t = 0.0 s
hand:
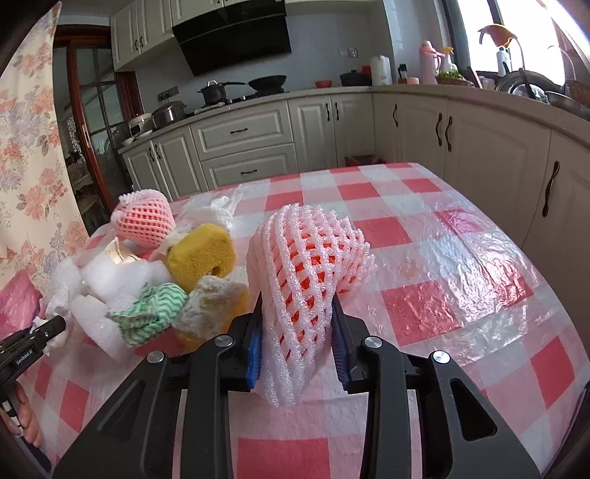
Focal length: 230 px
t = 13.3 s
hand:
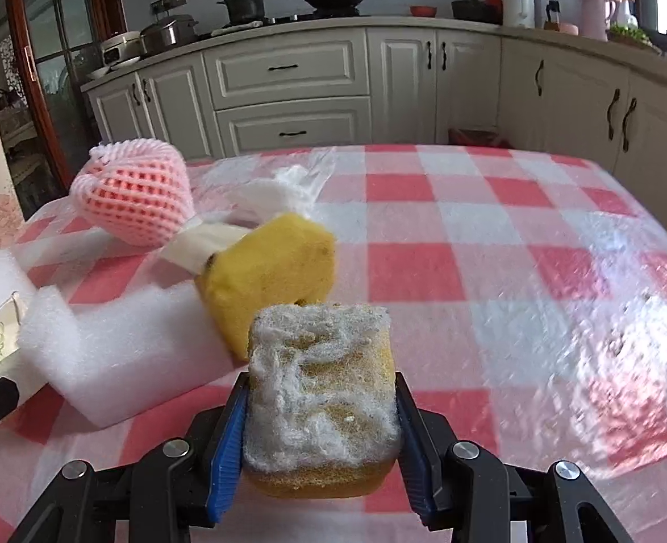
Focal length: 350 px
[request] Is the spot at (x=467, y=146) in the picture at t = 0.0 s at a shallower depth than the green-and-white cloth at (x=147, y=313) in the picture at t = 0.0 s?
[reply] No.
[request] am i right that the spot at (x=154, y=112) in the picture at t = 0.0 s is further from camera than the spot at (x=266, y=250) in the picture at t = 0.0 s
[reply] Yes.
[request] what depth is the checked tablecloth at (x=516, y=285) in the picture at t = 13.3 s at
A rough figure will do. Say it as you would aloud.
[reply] Twenty centimetres.
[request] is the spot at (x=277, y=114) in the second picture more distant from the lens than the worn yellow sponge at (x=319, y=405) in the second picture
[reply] Yes.
